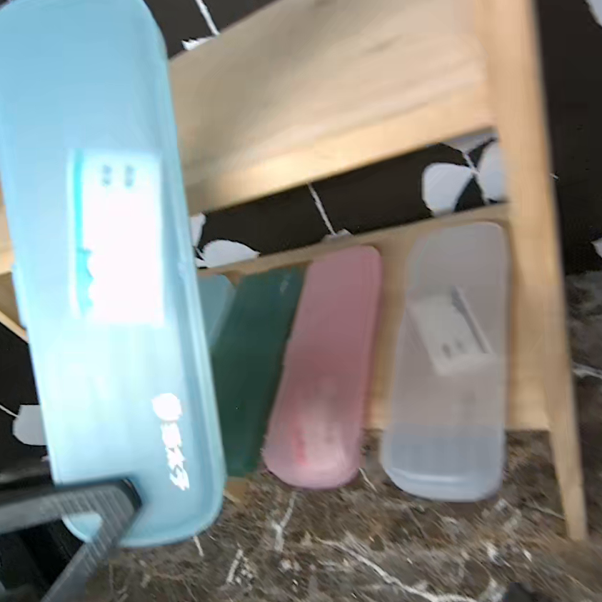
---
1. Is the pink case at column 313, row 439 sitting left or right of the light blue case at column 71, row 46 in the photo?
right
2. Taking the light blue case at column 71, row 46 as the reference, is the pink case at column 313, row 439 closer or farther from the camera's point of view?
farther
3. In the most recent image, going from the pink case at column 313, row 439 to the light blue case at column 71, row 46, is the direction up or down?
up
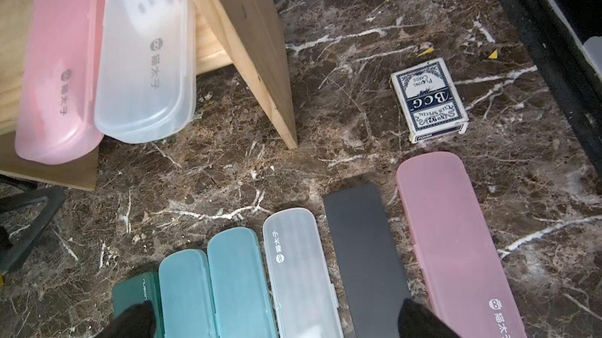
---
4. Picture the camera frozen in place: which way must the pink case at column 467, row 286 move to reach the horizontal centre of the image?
left
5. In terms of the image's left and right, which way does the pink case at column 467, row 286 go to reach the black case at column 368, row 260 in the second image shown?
left
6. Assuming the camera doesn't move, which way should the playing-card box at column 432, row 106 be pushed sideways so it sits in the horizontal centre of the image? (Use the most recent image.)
left
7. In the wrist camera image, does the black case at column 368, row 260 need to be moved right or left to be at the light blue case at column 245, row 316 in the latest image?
left
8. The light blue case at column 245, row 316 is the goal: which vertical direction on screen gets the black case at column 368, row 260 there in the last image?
down
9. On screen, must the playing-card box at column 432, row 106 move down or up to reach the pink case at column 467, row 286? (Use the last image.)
down
